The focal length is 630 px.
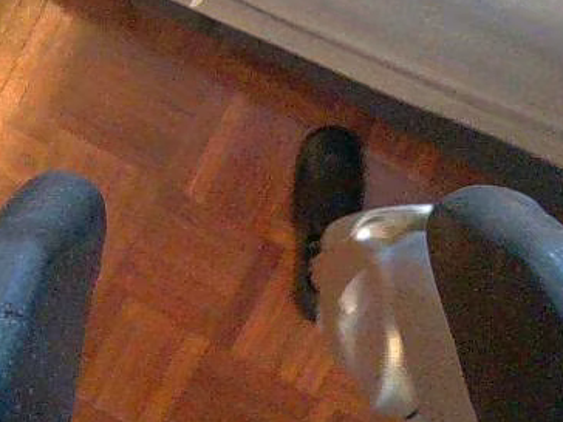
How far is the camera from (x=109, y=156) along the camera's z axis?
658mm

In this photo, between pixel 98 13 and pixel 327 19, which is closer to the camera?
pixel 327 19

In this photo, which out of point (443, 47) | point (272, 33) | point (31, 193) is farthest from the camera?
point (272, 33)

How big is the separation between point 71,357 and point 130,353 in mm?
633

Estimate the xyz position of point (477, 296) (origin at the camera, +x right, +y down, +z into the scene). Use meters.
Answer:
(0.028, 0.012, 0.093)

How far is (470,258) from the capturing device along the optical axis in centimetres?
9.5

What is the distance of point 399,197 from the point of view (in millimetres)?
675

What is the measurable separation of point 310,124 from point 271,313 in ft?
0.69

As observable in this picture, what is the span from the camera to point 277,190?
0.67 metres

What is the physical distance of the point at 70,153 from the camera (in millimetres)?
656

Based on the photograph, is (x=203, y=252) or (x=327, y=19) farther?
(x=203, y=252)

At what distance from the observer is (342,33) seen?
1.285 feet

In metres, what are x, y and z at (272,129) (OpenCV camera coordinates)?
(-0.011, -0.088, 0.662)

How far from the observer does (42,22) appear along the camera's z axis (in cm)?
64.1

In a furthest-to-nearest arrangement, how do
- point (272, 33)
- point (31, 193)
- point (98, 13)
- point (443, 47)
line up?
1. point (98, 13)
2. point (272, 33)
3. point (443, 47)
4. point (31, 193)

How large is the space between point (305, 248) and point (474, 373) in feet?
1.86

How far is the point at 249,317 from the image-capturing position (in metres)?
0.69

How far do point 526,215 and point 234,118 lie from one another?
0.59 m

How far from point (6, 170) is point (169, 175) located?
0.18 m

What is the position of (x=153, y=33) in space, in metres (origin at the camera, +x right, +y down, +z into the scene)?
(-0.138, -0.190, 0.645)

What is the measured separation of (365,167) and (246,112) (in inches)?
5.50

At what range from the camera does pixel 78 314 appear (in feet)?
0.28

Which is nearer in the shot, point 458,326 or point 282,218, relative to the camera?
point 458,326
